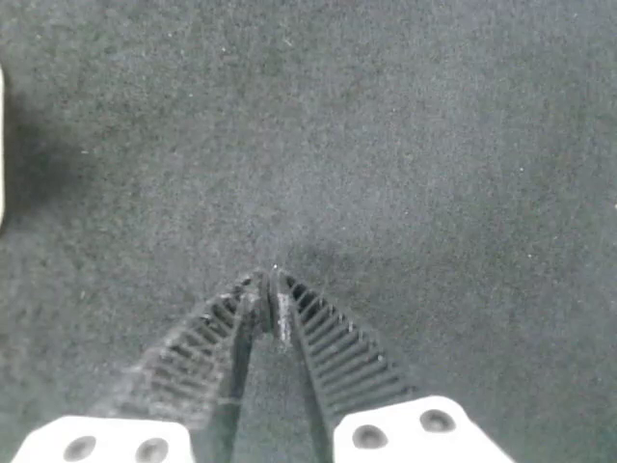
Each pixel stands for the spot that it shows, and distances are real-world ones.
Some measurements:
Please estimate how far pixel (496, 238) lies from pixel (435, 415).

The 3D distance between pixel (496, 238) and pixel (435, 415) comes to 80 mm.

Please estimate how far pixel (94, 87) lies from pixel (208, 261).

The 3D distance between pixel (94, 87) and pixel (208, 261) comes to 65 mm.

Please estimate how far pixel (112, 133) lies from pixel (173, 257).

The 3D distance between pixel (112, 133) and pixel (173, 257) comes to 43 mm.

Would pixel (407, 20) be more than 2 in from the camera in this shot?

Yes

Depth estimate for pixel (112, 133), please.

Seen from the camera, pixel (112, 133) lies at a depth of 137 mm.

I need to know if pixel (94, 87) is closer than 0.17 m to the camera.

Yes

